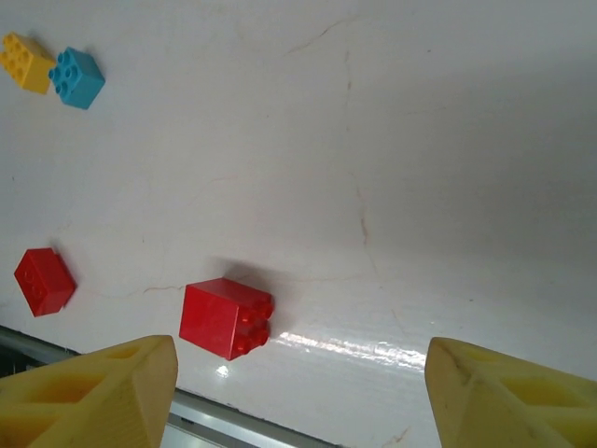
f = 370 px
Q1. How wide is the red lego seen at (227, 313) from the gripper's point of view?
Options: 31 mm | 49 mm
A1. 49 mm

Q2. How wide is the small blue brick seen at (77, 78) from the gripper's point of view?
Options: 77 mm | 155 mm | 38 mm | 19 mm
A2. 38 mm

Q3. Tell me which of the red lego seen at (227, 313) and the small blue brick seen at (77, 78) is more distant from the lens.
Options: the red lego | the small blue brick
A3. the small blue brick

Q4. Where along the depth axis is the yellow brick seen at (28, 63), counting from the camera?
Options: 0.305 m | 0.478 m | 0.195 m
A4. 0.305 m

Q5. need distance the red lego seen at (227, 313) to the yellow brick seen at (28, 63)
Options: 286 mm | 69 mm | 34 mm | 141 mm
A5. 286 mm

